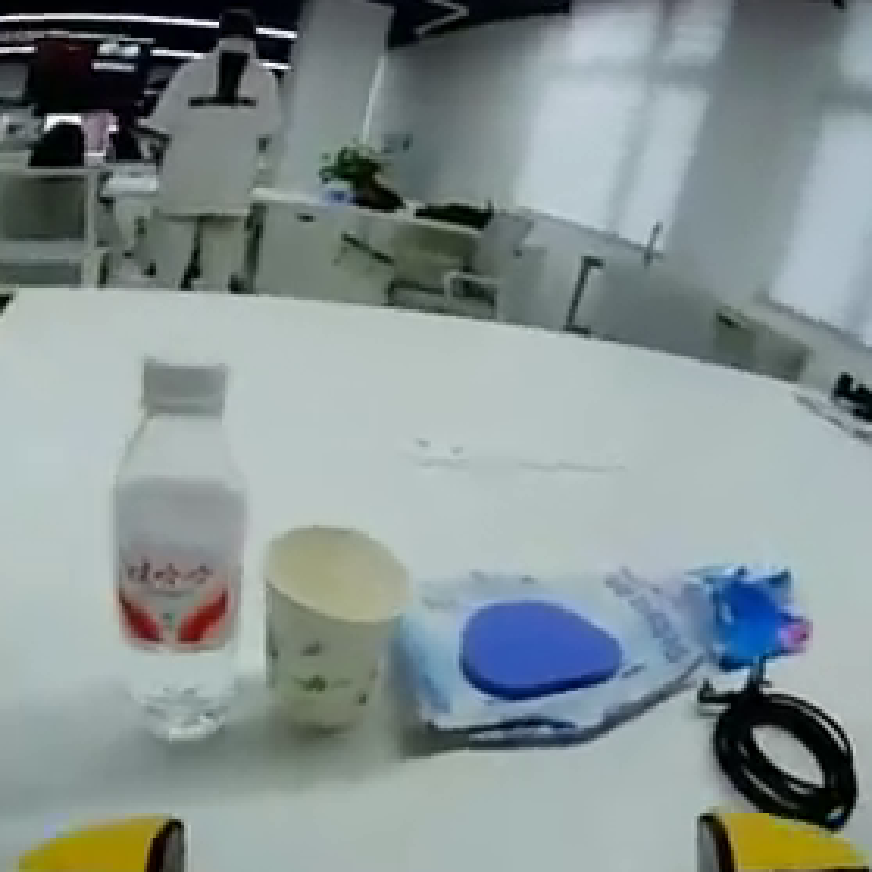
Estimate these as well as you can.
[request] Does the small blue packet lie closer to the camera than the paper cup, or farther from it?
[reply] Farther.
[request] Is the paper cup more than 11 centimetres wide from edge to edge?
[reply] Nope.
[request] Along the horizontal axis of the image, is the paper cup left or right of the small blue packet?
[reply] Left.
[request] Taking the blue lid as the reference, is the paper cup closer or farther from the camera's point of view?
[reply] Closer.
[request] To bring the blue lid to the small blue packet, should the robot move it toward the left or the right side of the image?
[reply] Right.
